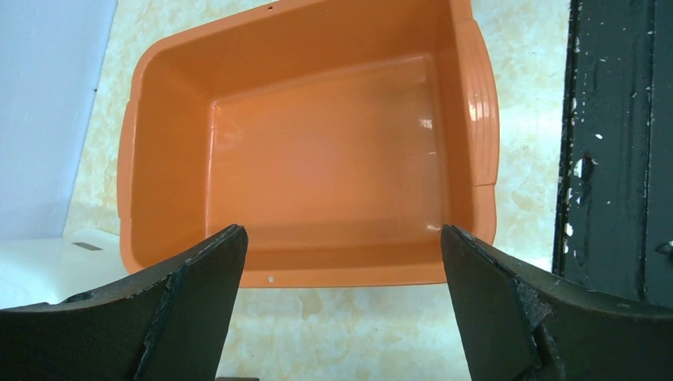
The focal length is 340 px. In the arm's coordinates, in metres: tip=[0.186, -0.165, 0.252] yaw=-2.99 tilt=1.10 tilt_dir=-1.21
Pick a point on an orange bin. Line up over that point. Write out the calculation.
Orange bin: pixel (309, 131)
Where the gripper would land: (421, 247)
Error right in the picture ≈ -0.136 m
Error up in the picture ≈ 0.145 m
Picture right, in the arm's axes = (cos(yaw), sin(yaw)) = (cos(-2.99), sin(-2.99)) = (-0.989, -0.151)
Picture up, in the arm's axes = (-sin(yaw), cos(yaw)) = (0.151, -0.989)
Move = error right × picture right + error up × picture up = -0.136 × (-0.989, -0.151) + 0.145 × (0.151, -0.989) = (0.156, -0.123) m
Target = tip + move = (0.186, -0.165) + (0.156, -0.123) = (0.342, -0.288) m
Length of the move = √(0.156² + (-0.123)²) = 0.199 m
Lined up already (within 0.02 m)? 0.199 ≥ 0.02, so no
